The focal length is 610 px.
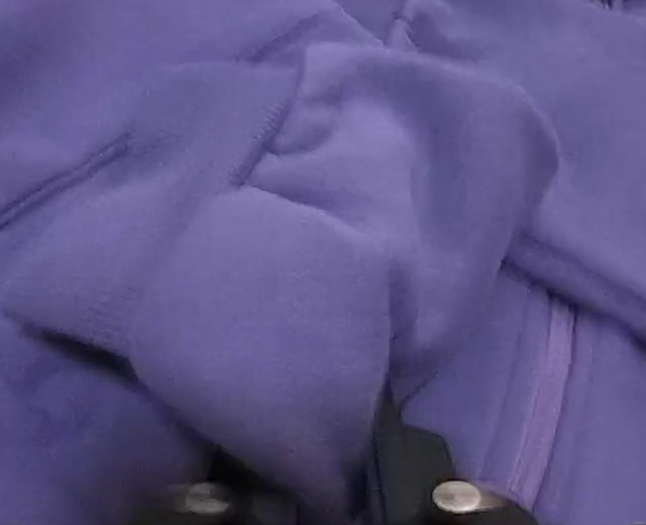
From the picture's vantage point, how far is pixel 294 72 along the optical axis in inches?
6.02

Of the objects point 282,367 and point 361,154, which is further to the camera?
point 361,154

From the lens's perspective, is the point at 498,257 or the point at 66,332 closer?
the point at 66,332

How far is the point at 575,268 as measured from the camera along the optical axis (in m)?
0.176

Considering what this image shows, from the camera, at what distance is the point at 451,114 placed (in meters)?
0.150

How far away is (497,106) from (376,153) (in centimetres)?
3.7

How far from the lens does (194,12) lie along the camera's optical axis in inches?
7.51

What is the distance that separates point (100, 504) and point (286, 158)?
0.094 metres

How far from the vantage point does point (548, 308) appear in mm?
172

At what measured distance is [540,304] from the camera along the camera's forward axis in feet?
0.567

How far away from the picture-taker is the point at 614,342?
17.0 cm

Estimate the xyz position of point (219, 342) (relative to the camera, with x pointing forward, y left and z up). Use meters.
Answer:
(0.099, 0.017, -0.013)

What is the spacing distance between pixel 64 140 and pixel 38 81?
2.2 centimetres

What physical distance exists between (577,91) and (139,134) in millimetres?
166

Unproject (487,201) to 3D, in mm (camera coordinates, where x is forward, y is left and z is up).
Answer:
(145, -41, 15)

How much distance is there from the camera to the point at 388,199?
13.4cm

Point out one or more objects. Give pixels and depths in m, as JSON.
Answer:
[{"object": "purple sleeve cuff", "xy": [267, 295], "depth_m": 0.103}]

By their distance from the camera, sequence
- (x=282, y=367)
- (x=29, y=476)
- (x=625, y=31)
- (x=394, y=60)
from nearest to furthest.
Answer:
(x=282, y=367) → (x=29, y=476) → (x=394, y=60) → (x=625, y=31)
